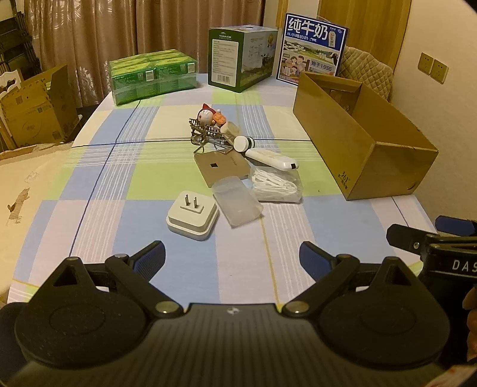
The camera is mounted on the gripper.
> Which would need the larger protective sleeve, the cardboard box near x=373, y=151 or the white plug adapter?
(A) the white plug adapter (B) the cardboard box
(B) the cardboard box
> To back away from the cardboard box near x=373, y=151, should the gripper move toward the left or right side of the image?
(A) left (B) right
(A) left
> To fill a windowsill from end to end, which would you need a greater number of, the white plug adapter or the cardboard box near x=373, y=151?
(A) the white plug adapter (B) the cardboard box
(A) the white plug adapter
